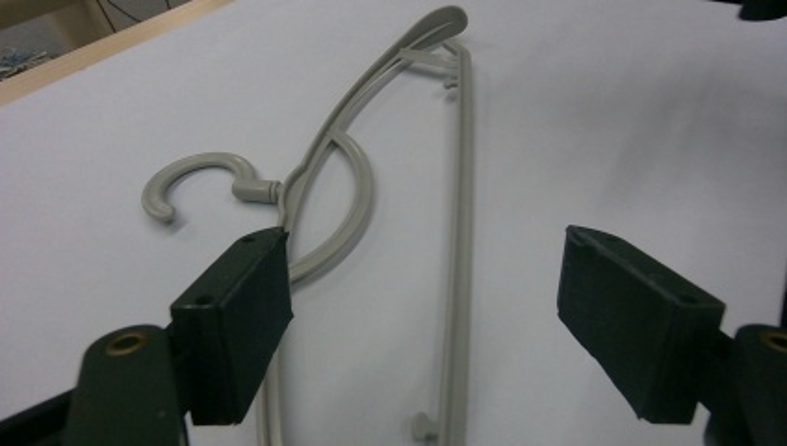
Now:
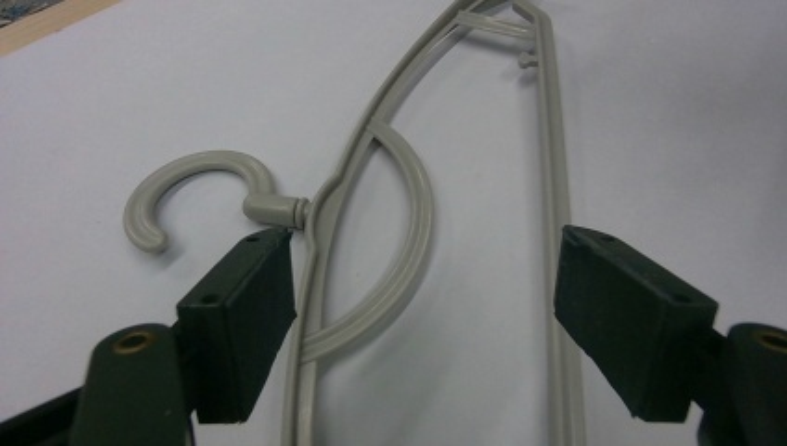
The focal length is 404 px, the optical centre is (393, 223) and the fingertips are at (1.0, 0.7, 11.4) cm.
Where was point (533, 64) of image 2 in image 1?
[454, 85]
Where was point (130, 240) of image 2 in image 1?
[146, 211]
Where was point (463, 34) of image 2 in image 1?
[405, 66]
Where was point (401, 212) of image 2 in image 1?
[350, 190]
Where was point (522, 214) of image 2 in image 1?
[439, 192]
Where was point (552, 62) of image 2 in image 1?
[468, 84]
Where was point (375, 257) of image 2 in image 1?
[329, 221]
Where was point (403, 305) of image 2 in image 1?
[348, 251]
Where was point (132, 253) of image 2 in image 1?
[147, 222]
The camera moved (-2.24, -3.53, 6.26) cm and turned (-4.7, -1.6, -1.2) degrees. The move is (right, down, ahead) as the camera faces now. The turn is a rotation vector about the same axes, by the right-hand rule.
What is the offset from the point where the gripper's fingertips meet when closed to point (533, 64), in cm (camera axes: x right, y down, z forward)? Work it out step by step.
In image 1: (454, 85)
Lens distortion: small
With the camera's turn undone = (454, 85) rotated by (4.7, 1.6, 1.2) degrees = (471, 48)
Disparity in x = 471 - 533 = -62 px
Pixels from centre = 471 - 393 = 78 px
Depth = (focal length · move right - pixels from centre · move ahead) / disparity = (404 · (-2.24) - 78 · 6.26) / (-62) = (-904.96 - 488.28) / (-62) = -1393.24 / (-62) = 22.5 cm
Right of the camera = (x - centre x) · depth / focal length = (533 - 393) · 22.5 / 404 = 7.8 cm
Down from the camera = (y - centre y) · depth / focal length = (64 - 223) · 22.5 / 404 = -8.9 cm
Offset = (right, down, depth) - fingertips = (7.8, -8.9, 22.5) - (1.0, 0.7, 11.4) = (6.8, -9.6, 11.1) cm
Would the fingertips close on that exact spot? no
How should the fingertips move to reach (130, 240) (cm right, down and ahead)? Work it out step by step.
In image 1: (146, 211)
Lens distortion: small
With the camera's turn undone = (146, 211) rotated by (4.7, 1.6, 1.2) degrees = (160, 173)
Disparity in y = 173 - 240 = -67 px
Pixels from centre = 173 - 223 = -50 px
Depth = (focal length · move down - pixels from centre · move ahead) / disparity = (404 · (-3.53) - (-50) · 6.26) / (-67) = (-1426.12 - (-313)) / (-67) = -1113.12 / (-67) = 16.6 cm
Right of the camera = (x - centre x) · depth / focal length = (130 - 393) · 16.6 / 404 = -10.8 cm
Down from the camera = (y - centre y) · depth / focal length = (240 - 223) · 16.6 / 404 = 0.7 cm
Offset = (right, down, depth) - fingertips = (-10.8, 0.7, 16.6) - (1.0, 0.7, 11.4) = (-11.8, 0.0, 5.2) cm
Would the fingertips close on that exact spot? no
